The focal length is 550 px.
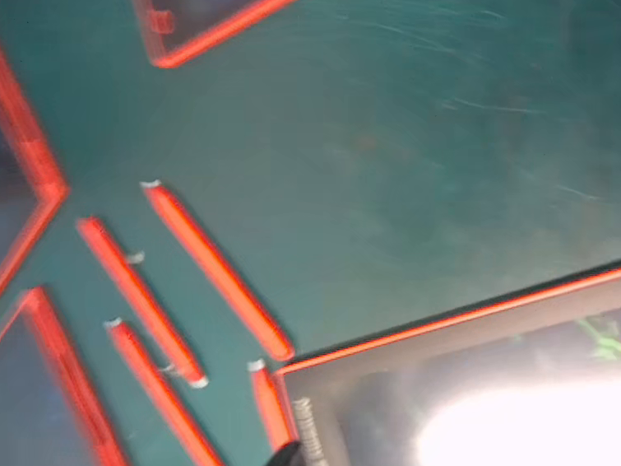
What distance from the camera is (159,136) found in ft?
1.061

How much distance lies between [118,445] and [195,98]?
0.637 ft

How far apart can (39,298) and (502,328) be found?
0.302 metres

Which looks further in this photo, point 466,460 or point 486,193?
point 466,460

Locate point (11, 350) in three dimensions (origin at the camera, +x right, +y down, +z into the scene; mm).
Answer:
(-175, 64, 434)

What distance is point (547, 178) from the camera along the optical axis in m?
0.190

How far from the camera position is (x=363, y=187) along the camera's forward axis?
24.5 centimetres

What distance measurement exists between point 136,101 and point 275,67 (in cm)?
9.7

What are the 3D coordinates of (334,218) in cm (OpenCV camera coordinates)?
(1.3, -0.7, 25.8)

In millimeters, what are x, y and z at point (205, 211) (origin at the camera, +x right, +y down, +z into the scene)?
(-48, -12, 310)

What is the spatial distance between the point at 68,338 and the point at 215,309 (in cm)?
12.4

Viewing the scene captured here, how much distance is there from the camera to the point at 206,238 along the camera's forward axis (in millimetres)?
311

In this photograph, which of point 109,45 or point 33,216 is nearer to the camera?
point 109,45

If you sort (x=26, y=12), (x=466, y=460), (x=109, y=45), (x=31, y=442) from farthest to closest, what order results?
(x=31, y=442)
(x=26, y=12)
(x=109, y=45)
(x=466, y=460)

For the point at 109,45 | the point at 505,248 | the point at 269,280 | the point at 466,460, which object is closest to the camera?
the point at 505,248

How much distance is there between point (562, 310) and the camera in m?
0.194

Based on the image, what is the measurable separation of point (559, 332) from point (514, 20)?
111 mm

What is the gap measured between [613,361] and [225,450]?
208mm

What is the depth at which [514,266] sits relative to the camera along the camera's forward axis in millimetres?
204

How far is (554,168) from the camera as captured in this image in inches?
7.40

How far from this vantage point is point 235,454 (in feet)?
1.046

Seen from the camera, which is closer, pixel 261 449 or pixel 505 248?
pixel 505 248

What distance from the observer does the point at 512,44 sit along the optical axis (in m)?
0.191
